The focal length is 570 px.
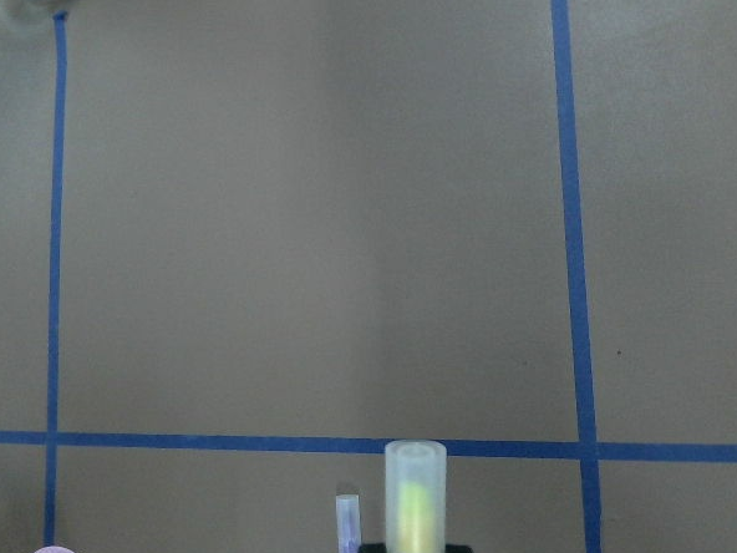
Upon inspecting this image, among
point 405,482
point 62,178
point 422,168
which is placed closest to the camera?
point 405,482

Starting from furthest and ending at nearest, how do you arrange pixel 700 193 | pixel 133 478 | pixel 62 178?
pixel 62 178 > pixel 133 478 > pixel 700 193

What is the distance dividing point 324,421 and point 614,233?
0.728 feet

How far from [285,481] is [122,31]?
1.240 feet

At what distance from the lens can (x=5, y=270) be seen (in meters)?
0.48

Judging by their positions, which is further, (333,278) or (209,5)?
(209,5)

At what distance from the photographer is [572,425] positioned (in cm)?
34.6

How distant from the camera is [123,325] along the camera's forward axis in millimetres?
442

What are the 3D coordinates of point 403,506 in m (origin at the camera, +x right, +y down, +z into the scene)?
(0.009, 0.056, 0.141)

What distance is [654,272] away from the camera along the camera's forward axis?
0.34m

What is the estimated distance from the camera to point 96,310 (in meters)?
0.45

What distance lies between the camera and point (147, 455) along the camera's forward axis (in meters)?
0.43

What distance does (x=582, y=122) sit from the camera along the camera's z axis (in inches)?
14.16

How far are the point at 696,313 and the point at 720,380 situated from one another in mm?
39

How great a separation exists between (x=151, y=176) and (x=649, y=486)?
0.40 m

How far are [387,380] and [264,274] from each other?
0.382ft

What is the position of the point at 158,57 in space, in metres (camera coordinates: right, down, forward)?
(-0.168, -0.175, 0.455)

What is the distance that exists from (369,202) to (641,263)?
0.18 meters

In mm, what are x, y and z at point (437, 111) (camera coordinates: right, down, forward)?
(47, -112, 387)

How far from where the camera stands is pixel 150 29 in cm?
46.0

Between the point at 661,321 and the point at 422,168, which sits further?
the point at 422,168

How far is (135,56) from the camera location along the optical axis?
1.515 feet

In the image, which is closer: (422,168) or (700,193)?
(700,193)
